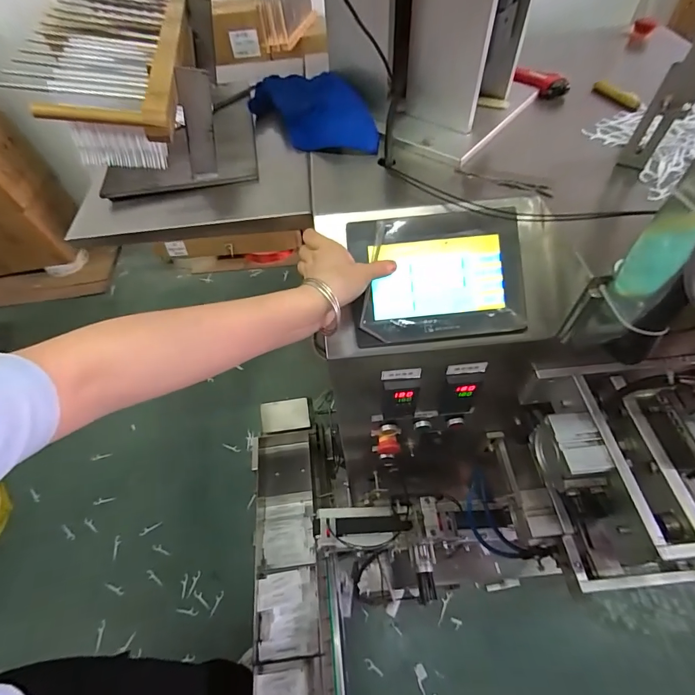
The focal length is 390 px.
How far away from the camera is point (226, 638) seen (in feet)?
3.481

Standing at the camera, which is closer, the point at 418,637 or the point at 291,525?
the point at 291,525

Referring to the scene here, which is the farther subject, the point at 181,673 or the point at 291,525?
the point at 291,525

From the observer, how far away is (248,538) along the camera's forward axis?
121.7 cm

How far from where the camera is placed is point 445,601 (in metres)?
1.078

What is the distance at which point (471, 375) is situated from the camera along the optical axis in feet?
1.668

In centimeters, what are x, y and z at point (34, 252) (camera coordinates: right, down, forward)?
(-150.0, -45.5, 185.3)

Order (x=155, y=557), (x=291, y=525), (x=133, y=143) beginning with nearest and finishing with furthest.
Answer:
(x=133, y=143) → (x=291, y=525) → (x=155, y=557)

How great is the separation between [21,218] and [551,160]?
2.089m

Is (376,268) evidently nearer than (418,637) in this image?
Yes

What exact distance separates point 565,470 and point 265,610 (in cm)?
65.8

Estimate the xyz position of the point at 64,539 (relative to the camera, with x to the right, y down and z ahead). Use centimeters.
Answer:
(-92.6, 62.8, 126.5)

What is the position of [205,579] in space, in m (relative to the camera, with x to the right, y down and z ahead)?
(-0.430, 0.702, 1.167)

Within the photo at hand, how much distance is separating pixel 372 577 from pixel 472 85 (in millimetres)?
1094

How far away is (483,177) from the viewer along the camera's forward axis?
1.619 ft

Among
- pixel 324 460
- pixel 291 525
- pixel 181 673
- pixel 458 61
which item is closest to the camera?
pixel 458 61

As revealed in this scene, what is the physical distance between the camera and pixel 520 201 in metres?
0.465

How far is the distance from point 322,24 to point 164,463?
68.28 inches

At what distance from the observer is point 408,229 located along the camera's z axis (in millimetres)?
450

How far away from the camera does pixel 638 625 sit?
3.419 ft

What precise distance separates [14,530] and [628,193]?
5.972 ft

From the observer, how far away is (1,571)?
1.209 m

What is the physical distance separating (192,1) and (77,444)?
1436mm
